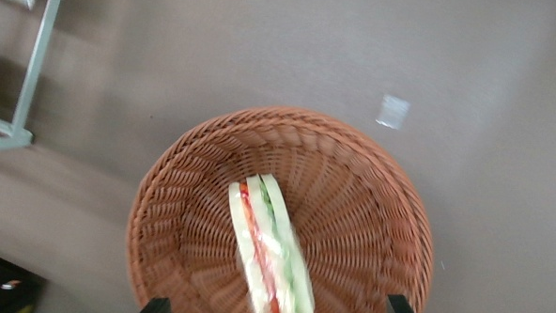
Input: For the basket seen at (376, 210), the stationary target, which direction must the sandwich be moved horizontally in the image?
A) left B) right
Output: B
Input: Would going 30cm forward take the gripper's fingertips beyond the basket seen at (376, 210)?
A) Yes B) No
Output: A
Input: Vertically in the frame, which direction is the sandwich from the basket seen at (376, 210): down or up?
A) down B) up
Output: A
